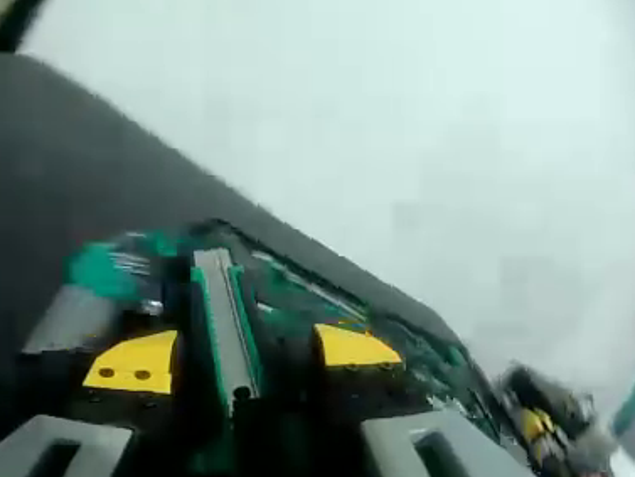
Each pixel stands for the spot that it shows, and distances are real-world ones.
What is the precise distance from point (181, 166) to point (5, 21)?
480 millimetres

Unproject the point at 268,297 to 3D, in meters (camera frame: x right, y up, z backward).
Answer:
(-0.046, -0.058, -0.344)

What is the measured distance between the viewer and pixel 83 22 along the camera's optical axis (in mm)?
465

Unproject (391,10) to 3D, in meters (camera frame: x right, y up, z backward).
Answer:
(0.169, 0.430, -0.589)

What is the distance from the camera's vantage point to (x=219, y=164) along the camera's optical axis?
0.653m

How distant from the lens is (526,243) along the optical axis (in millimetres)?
962

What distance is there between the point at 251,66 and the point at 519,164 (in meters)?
0.715

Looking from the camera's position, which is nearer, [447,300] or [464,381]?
[464,381]

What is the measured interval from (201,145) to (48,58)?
1.211ft

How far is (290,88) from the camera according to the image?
0.619 meters

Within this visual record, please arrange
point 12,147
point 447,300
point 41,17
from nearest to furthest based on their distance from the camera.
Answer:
1. point 12,147
2. point 41,17
3. point 447,300

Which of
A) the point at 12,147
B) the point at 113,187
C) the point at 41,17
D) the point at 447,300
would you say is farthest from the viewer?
the point at 447,300

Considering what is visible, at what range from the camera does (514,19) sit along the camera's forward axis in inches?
25.38

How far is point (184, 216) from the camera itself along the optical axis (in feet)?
1.303

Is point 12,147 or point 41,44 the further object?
point 41,44

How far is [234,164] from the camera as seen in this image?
660 millimetres

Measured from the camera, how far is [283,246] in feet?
1.845

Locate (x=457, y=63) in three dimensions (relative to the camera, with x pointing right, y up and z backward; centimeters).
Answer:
(32.3, 35.4, -66.5)

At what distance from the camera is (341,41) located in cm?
59.8

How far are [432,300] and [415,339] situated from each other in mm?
436

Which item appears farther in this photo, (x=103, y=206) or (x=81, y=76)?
(x=81, y=76)

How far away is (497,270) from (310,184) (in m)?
0.656

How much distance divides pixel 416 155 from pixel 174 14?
568 millimetres
